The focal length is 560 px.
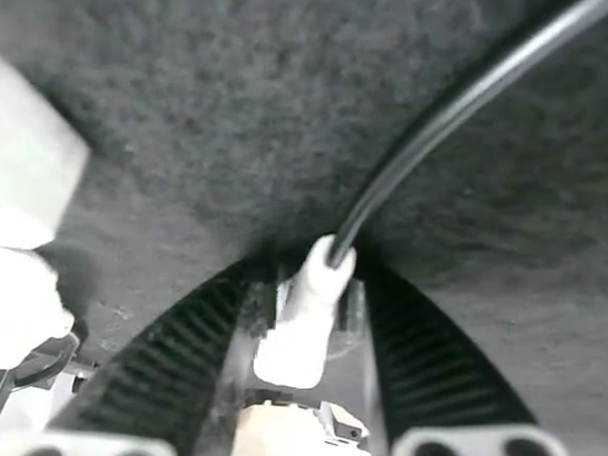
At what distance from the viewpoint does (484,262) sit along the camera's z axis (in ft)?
0.33

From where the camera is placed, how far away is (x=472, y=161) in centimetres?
7.5

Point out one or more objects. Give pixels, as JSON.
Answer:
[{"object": "small white two-prong plug", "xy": [298, 340]}]

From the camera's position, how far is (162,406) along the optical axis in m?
0.09

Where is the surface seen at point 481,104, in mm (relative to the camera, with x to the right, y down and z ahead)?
(20, -14, 63)

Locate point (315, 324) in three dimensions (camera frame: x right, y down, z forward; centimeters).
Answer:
(0.2, 2.0, 11.6)

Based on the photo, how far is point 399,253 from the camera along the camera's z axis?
10.4cm

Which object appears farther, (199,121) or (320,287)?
(320,287)

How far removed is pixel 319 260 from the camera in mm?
105

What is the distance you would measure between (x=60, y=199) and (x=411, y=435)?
65mm

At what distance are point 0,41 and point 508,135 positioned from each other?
0.07 meters

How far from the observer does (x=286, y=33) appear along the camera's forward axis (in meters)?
0.06

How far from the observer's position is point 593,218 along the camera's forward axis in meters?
0.08

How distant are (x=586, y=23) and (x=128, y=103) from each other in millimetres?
58

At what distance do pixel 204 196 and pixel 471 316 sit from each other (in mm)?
66

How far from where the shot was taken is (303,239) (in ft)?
0.35

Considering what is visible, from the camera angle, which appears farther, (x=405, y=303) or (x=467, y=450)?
(x=405, y=303)

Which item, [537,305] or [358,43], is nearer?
[358,43]
